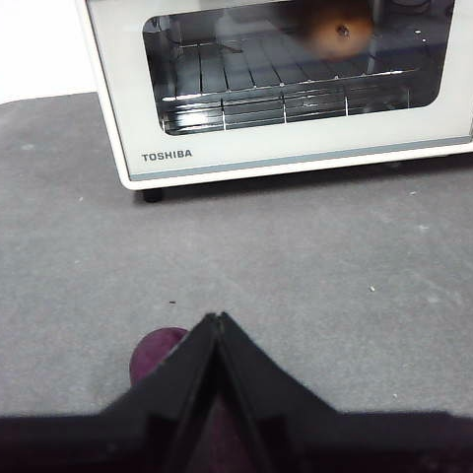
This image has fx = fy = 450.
Is the oven on the gripper's line, within 1.1 in? Return JSON.
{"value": false}
5 in forward along the gripper axis — would that still leave it short of the oven? Return JSON.
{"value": true}
